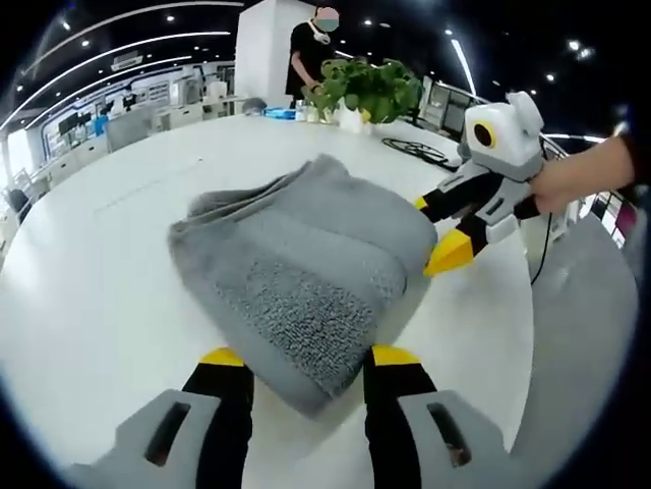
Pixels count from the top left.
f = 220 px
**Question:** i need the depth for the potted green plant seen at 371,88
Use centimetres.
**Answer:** The camera is 50.2 centimetres from the potted green plant seen at 371,88.

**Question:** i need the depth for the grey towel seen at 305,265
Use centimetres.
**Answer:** The camera is 12.2 centimetres from the grey towel seen at 305,265.

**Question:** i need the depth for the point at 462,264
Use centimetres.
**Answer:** The camera is 15.0 centimetres from the point at 462,264.

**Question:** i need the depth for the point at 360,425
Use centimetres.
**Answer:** The camera is 9.1 centimetres from the point at 360,425.

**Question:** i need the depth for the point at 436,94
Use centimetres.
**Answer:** The camera is 437.7 centimetres from the point at 436,94.

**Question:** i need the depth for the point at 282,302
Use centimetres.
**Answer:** The camera is 10.1 centimetres from the point at 282,302.

